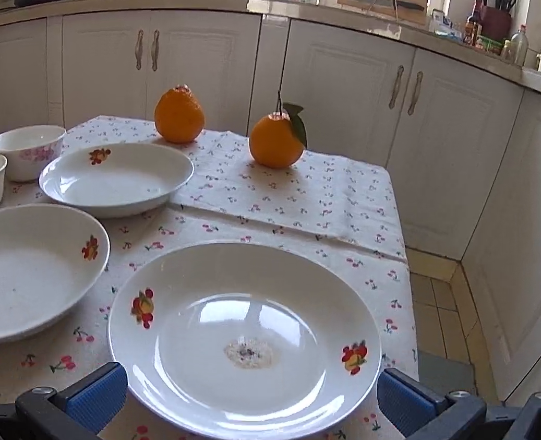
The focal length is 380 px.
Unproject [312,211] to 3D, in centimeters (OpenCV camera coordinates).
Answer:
(5.2, -1.1, 47.7)

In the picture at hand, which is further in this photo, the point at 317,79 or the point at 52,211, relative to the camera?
the point at 317,79

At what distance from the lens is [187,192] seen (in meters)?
0.47

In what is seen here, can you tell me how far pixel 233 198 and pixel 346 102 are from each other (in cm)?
82.5

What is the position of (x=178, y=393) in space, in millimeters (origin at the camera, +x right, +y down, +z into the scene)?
(-57, 107, 220)

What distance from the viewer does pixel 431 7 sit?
1361 millimetres

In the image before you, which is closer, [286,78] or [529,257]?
[529,257]

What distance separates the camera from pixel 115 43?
1.20m

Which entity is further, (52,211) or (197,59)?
(197,59)

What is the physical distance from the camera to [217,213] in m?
0.42

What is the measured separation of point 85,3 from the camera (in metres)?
1.10

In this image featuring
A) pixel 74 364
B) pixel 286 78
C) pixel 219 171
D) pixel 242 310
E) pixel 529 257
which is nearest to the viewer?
pixel 74 364

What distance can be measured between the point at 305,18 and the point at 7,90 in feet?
4.11

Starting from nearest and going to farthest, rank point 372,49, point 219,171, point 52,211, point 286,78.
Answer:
point 52,211 < point 219,171 < point 372,49 < point 286,78

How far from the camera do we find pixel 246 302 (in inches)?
11.78

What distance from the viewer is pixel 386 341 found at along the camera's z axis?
0.29 meters

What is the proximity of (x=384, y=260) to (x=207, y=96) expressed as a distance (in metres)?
1.01

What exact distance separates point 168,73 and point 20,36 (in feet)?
2.31

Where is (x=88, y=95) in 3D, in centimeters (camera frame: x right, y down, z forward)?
(-67.0, -49.0, 130.2)

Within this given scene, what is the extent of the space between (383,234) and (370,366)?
0.25 metres

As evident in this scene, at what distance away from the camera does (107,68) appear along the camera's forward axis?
1.24 metres

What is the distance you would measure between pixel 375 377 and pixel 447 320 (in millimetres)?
1117

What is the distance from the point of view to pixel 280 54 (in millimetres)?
1138
